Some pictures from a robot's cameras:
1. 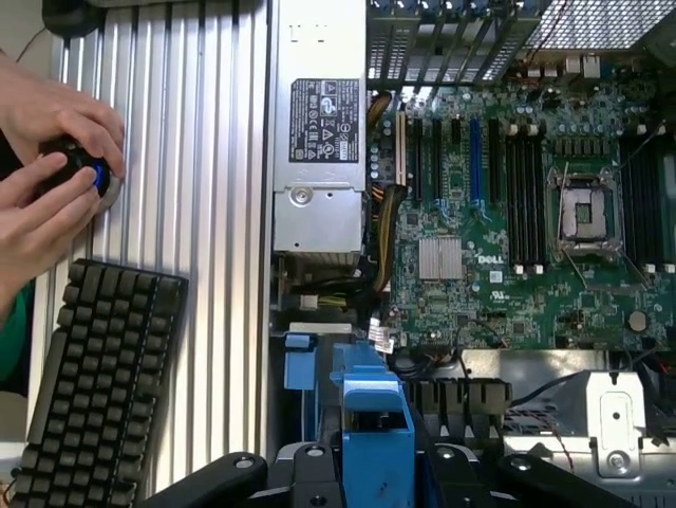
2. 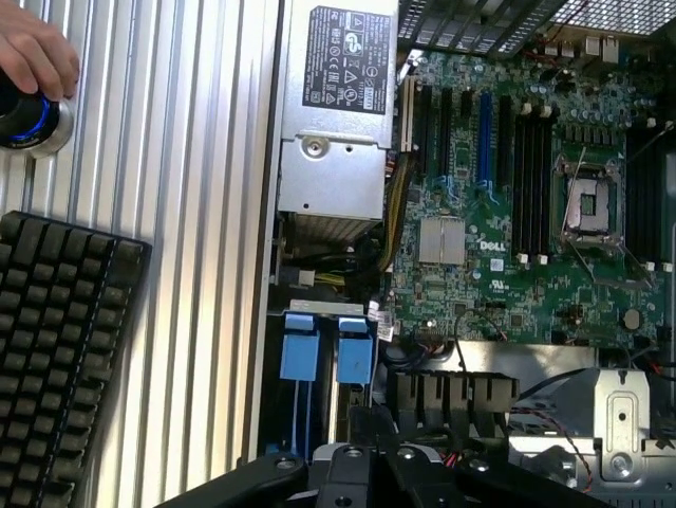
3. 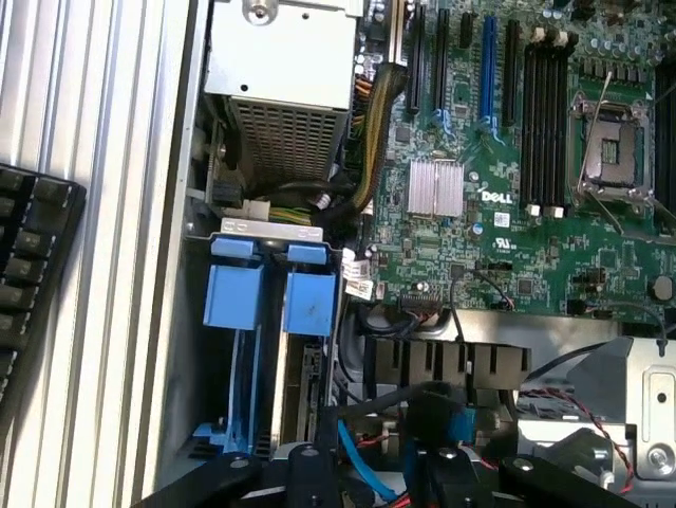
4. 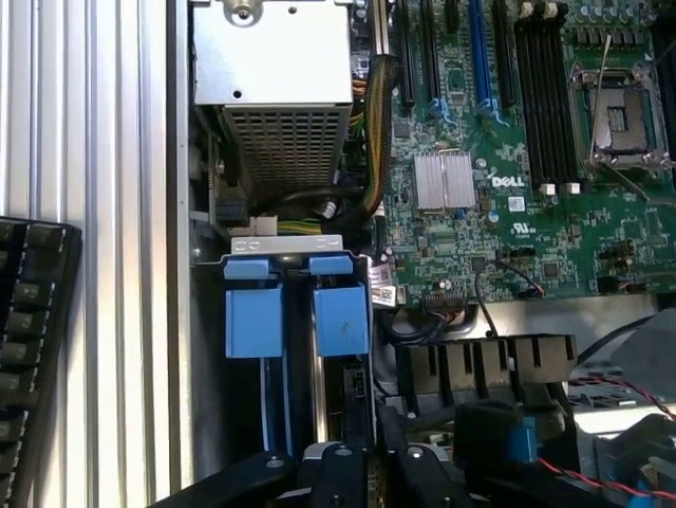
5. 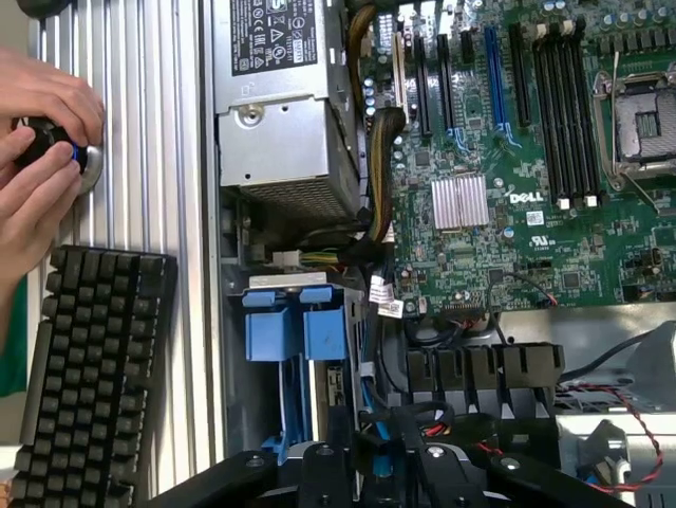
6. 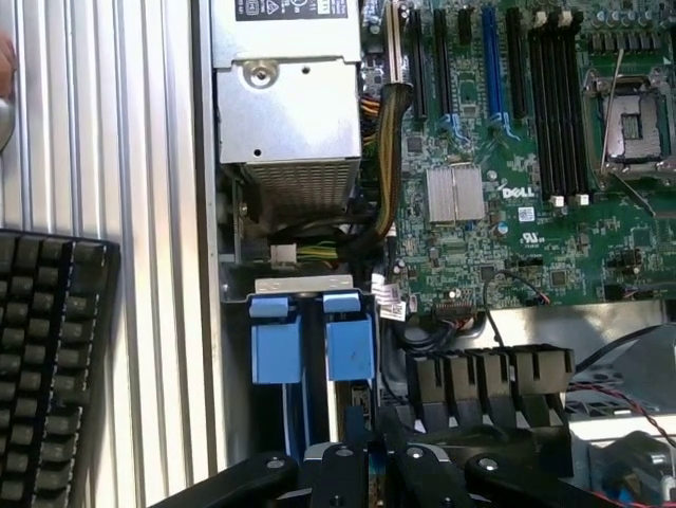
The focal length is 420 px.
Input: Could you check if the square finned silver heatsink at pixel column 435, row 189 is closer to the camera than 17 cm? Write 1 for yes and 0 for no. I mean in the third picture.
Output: 0
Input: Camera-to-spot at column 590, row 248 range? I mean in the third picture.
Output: 34.2 cm from the camera.
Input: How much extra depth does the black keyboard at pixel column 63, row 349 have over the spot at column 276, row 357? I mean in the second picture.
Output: Around 8.3 cm, I think.
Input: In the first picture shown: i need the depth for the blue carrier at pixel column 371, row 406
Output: The camera is 11.0 cm from the blue carrier at pixel column 371, row 406.
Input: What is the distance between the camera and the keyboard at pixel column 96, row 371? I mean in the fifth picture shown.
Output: Maybe 37.6 cm.
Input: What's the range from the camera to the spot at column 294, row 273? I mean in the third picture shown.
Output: Roughly 18.1 cm from the viewpoint.
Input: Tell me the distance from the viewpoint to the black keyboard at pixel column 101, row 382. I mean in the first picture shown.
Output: Estimated at 41.6 cm.
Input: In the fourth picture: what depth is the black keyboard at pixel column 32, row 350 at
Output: Its depth is about 26.9 cm.
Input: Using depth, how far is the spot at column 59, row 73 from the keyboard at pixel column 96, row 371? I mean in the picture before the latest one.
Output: ~29.9 cm
